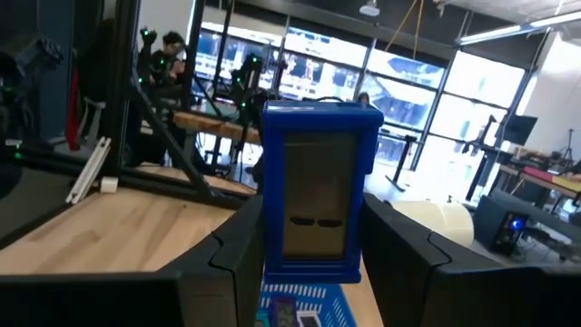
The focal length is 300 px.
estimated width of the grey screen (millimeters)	23
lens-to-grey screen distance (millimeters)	102
